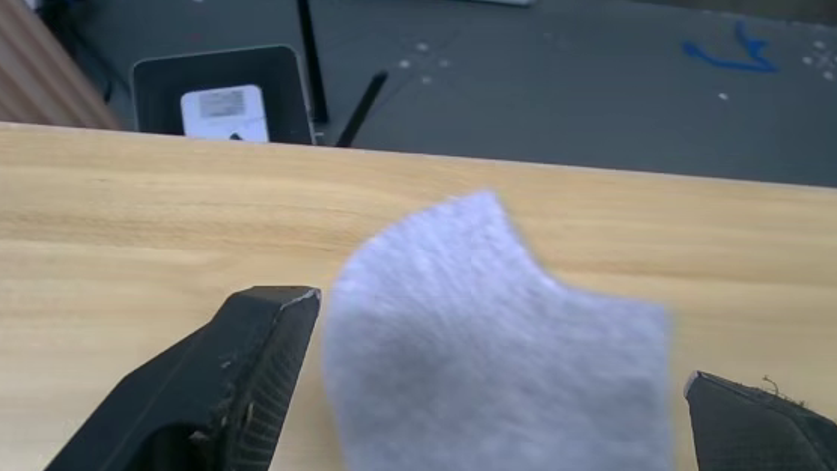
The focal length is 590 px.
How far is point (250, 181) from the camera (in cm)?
16.9
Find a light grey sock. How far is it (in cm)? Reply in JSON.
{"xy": [496, 390], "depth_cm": 14.5}
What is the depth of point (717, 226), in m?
0.187
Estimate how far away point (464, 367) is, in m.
0.147
